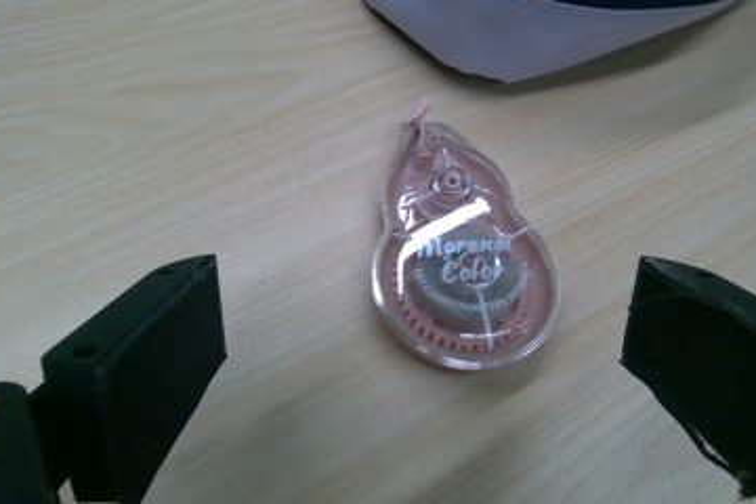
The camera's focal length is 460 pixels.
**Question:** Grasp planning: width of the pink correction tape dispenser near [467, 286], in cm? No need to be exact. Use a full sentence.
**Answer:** Width-wise, the pink correction tape dispenser near [467, 286] comes in at 5 cm.

